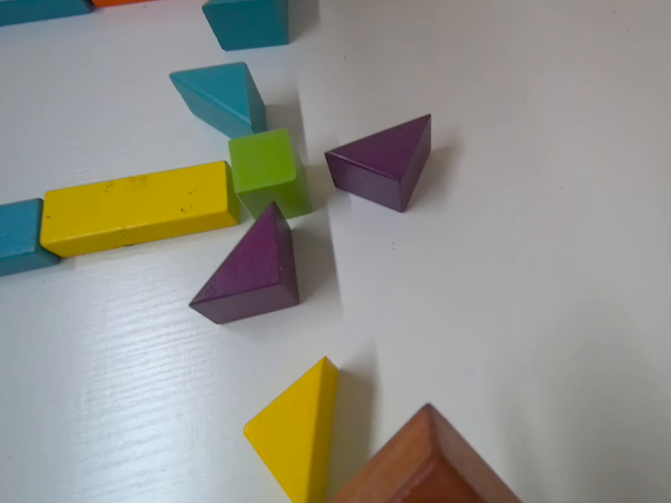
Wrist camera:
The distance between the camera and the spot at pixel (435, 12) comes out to 0.284 metres.
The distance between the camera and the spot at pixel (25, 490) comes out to 0.211 metres.
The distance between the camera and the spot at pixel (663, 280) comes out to 0.189 metres.
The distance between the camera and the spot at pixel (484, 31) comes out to 0.272 metres.
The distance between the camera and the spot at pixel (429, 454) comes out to 0.070 metres.
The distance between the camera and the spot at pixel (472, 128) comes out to 0.245 metres.
